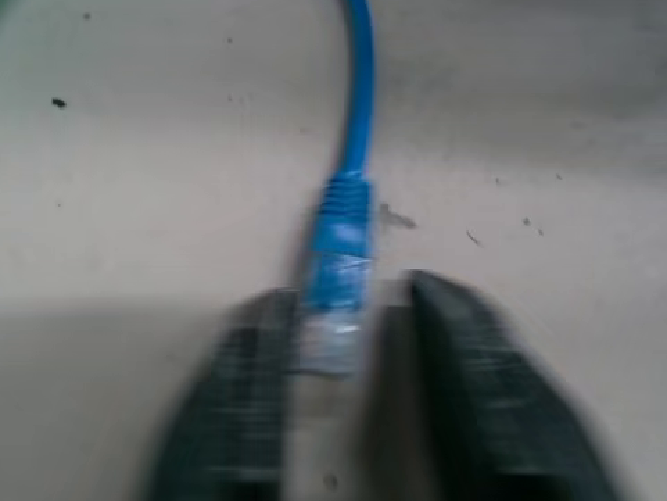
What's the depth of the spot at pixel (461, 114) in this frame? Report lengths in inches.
5 inches from the camera.
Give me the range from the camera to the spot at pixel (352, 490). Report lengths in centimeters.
It's roughly 9 centimeters from the lens.
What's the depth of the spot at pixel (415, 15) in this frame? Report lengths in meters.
The spot at pixel (415, 15) sits about 0.14 meters away.
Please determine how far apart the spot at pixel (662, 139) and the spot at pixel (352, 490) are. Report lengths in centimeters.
I get 11 centimeters.
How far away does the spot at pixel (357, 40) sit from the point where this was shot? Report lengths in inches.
Close to 5 inches.
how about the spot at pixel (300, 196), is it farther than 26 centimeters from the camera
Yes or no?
No
